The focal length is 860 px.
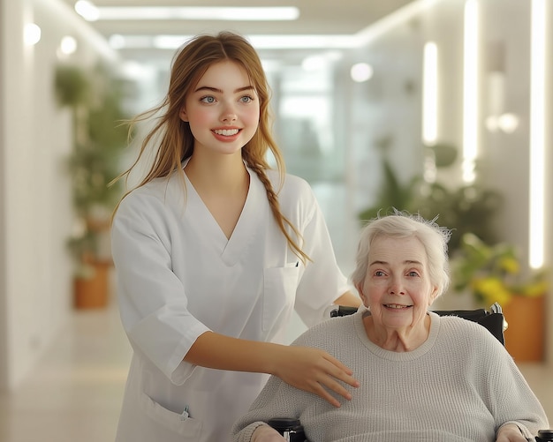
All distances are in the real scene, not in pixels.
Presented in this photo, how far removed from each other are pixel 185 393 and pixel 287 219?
518 mm

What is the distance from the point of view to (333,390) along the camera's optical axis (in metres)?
1.94

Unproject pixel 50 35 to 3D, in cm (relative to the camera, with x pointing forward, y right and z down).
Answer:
(686, -181, -149)

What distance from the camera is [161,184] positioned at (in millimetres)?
2150

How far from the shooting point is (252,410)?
201 cm

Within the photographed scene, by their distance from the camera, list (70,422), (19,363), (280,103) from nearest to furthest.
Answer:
(70,422) → (19,363) → (280,103)

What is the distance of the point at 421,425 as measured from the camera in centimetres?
189

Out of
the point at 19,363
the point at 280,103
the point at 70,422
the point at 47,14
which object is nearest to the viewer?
the point at 70,422

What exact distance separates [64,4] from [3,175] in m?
2.82

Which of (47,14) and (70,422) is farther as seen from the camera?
(47,14)

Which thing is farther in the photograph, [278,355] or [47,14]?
[47,14]

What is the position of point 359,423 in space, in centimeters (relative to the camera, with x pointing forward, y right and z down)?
(193, 19, 46)

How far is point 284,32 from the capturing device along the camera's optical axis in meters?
8.66

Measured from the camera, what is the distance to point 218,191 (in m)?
2.20

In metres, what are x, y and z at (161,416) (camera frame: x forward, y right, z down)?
(2.13, -0.29, 0.49)

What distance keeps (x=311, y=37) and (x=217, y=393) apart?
711cm

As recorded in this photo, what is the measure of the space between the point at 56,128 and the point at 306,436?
5632 mm

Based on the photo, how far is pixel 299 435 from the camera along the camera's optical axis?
1935 millimetres

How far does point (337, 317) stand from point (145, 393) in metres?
0.52

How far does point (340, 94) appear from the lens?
29.1ft

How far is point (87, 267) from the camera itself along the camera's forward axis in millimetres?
7660

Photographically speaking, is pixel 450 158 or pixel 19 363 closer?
pixel 19 363

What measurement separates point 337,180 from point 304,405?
22.7ft
